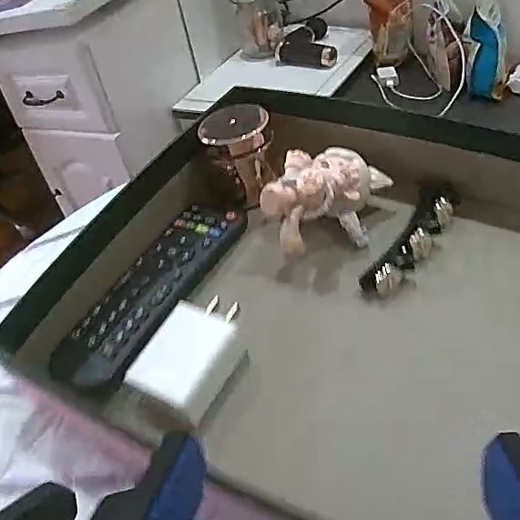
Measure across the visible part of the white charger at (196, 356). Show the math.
Real size ≈ 4.4 cm
Endpoints: (157, 329), (231, 380)
Size in pixels = √((231 − 157)² + (380 − 329)²) = 90 px
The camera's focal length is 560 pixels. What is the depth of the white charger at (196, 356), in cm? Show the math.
Distance = focal length × real size ÷ size in pixels = 560 × 4.4 ÷ 90 = 27.4 cm
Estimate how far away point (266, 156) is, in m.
0.334
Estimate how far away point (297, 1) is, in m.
1.128
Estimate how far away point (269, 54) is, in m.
1.090
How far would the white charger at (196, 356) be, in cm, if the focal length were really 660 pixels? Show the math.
Distance = focal length × real size ÷ size in pixels = 660 × 4.4 ÷ 90 = 32.3 cm
